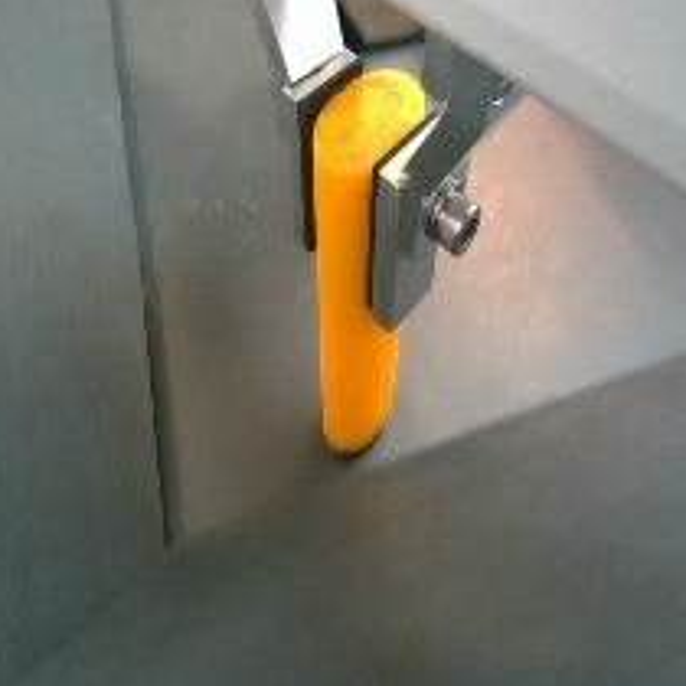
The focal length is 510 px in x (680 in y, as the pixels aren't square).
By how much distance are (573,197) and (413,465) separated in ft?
0.507

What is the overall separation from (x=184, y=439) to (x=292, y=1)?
13.0cm

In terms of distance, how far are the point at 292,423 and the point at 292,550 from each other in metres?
0.059

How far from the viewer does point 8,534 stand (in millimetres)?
139

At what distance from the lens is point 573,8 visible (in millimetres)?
63

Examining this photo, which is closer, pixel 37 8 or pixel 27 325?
pixel 27 325

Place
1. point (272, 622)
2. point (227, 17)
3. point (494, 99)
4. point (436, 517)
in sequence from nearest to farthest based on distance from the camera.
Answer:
point (494, 99), point (272, 622), point (436, 517), point (227, 17)

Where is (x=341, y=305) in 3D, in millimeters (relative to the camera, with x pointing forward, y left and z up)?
(156, 1, 8)

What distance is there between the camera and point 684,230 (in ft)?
0.862

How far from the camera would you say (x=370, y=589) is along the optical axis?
0.123m

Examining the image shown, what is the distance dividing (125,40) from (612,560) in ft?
1.123

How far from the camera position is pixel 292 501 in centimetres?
19.1

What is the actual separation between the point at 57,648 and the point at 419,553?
9.9cm

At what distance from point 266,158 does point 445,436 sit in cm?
15.1

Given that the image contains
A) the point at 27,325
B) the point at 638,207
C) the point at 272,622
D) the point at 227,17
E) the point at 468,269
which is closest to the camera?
the point at 272,622

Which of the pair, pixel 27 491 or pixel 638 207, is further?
pixel 638 207

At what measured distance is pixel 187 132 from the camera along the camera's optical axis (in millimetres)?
286

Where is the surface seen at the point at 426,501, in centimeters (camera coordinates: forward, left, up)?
(15.9, -2.6, -3.7)

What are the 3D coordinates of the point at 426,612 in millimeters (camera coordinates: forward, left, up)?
(110, -18, -44)

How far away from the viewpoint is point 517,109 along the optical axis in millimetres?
303

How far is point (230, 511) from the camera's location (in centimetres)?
19.1

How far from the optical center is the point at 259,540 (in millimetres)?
167
